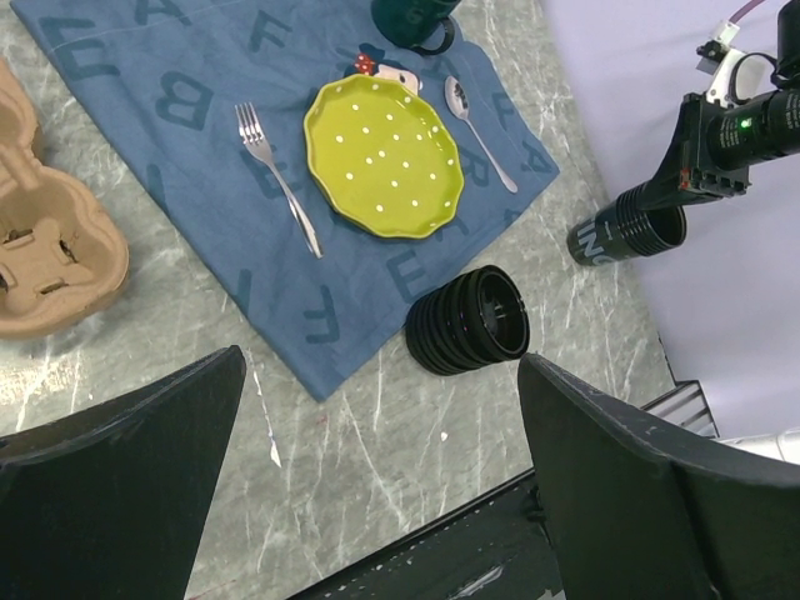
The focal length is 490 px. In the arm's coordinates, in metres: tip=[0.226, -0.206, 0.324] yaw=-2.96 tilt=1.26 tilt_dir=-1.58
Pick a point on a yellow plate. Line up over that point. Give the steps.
Yellow plate: at (384, 165)
Spot straight below the gripper: (201, 425)
Offset right in the picture ≈ 0.153 m
Offset up in the picture ≈ 0.290 m
Picture right, in the arm's axes = (cos(yaw), sin(yaw)) = (cos(-2.96), sin(-2.96)) = (-0.984, -0.181)
Picture up, in the arm's axes = (-sin(yaw), cos(yaw)) = (0.181, -0.984)
Move = offset right × picture right + offset up × picture up = 0.153 × (-0.984, -0.181) + 0.290 × (0.181, -0.984) = (-0.098, -0.313) m
Target = tip + move = (0.226, -0.206) + (-0.098, -0.313) = (0.128, -0.519) m
Length of the move = √((-0.098)² + (-0.313)²) = 0.328 m
Lined up to begin with (within 0.02 m)? 0.328 ≥ 0.02, so no
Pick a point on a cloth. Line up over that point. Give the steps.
Cloth: at (159, 69)
Spot straight below the gripper: (201, 425)
Offset right in the picture ≈ -0.083 m
Offset up in the picture ≈ 0.315 m
Picture right, in the arm's axes = (cos(yaw), sin(yaw)) = (cos(-2.96), sin(-2.96)) = (-0.984, -0.181)
Picture up, in the arm's axes = (-sin(yaw), cos(yaw)) = (0.181, -0.984)
Move = offset right × picture right + offset up × picture up = -0.083 × (-0.984, -0.181) + 0.315 × (0.181, -0.984) = (0.139, -0.295) m
Target = tip + move = (0.226, -0.206) + (0.139, -0.295) = (0.365, -0.501) m
Length of the move = √(0.139² + (-0.295)²) = 0.326 m
Lined up to begin with (within 0.02 m)? 0.326 ≥ 0.02, so no
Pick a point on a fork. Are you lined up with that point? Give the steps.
Fork: at (254, 138)
Spot straight below the gripper: (201, 425)
Offset right in the picture ≈ 0.010 m
Offset up in the picture ≈ 0.277 m
Picture right, in the arm's axes = (cos(yaw), sin(yaw)) = (cos(-2.96), sin(-2.96)) = (-0.984, -0.181)
Picture up, in the arm's axes = (-sin(yaw), cos(yaw)) = (0.181, -0.984)
Move = offset right × picture right + offset up × picture up = 0.010 × (-0.984, -0.181) + 0.277 × (0.181, -0.984) = (0.040, -0.274) m
Target = tip + move = (0.226, -0.206) + (0.040, -0.274) = (0.266, -0.480) m
Length of the move = √(0.040² + (-0.274)²) = 0.277 m
Lined up (within 0.02 m)? 0.277 ≥ 0.02, so no
